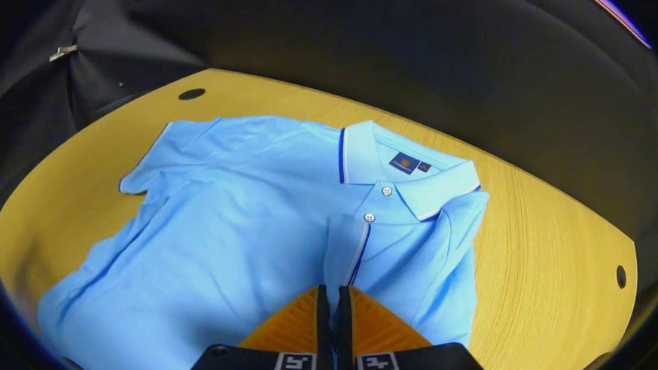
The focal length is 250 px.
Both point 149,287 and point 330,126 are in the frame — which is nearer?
point 149,287

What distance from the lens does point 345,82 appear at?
0.327 meters

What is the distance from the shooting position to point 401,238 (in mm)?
187

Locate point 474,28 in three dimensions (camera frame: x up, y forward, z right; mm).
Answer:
(183, 161, 150)

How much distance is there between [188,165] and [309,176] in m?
0.124

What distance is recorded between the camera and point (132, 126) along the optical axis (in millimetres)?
271

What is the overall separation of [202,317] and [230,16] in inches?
17.66

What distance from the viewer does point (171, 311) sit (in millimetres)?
114

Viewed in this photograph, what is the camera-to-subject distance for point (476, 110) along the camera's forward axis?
0.831 ft

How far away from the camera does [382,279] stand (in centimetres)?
15.5

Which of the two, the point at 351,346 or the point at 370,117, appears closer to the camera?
the point at 351,346

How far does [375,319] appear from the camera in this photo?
9.8 cm

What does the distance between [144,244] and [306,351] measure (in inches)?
6.14

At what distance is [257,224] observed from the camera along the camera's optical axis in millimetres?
181

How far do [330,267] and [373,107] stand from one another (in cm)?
28.1

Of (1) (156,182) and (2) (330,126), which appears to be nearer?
(1) (156,182)

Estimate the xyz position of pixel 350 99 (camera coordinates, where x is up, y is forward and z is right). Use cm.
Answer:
(15.2, 35.5, 3.4)

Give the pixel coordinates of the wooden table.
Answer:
[549, 244]
